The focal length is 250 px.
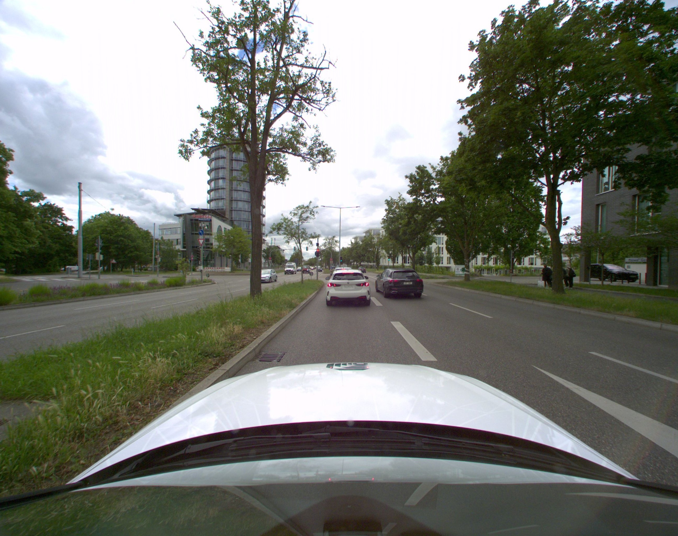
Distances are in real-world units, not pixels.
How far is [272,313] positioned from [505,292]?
1125 centimetres

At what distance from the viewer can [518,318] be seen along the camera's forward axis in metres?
7.26

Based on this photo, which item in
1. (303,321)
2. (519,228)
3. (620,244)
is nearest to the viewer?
(303,321)

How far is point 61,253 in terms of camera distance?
62407 mm

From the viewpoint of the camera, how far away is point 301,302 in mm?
10364

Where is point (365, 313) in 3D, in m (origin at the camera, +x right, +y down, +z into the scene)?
(0.71, 1.55, 8.46)

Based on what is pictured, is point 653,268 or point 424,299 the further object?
point 653,268

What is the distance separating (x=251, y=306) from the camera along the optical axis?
289 inches

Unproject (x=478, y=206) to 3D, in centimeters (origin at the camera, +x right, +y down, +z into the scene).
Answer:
(1013, -447, 1914)

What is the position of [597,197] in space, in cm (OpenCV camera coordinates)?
(1988, -535, 1984)

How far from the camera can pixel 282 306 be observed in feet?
27.4

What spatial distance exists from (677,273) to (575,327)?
16112 millimetres

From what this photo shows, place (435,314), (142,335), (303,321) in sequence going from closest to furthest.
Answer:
(142,335), (303,321), (435,314)

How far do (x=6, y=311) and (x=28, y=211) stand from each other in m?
21.8

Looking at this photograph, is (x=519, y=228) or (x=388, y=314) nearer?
(x=388, y=314)

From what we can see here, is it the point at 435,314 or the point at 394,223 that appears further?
the point at 394,223

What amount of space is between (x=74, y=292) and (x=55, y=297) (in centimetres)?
101

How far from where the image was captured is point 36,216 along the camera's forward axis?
24.2 m

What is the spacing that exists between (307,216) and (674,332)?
1784 centimetres

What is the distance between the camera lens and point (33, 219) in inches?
950

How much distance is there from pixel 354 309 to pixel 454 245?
94.0 ft

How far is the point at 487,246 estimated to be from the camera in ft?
108

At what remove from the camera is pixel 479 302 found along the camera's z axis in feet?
34.3
